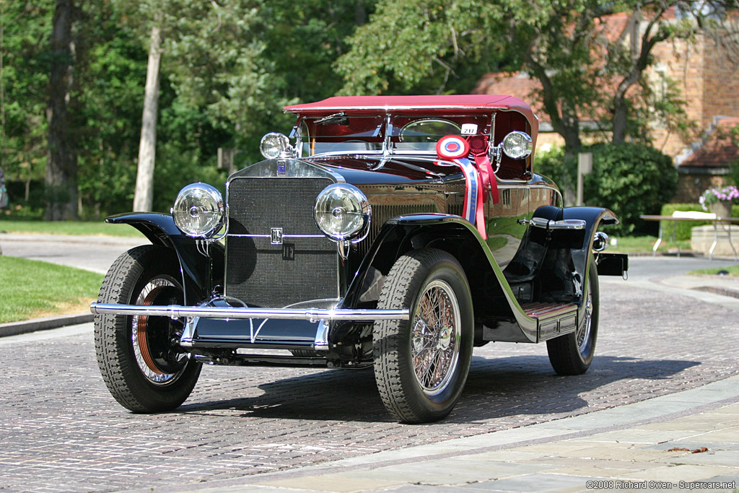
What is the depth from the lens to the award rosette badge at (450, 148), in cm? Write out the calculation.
Edges: (435, 147), (469, 147)
Actual size across the line of sight ≈ 25.0 cm
Apparent size = 469 - 435 = 34 px
Focal length ≈ 1010 px
Depth = focal length * actual size / apparent size = 1010 * 25.0 / 34 = 742.6 cm
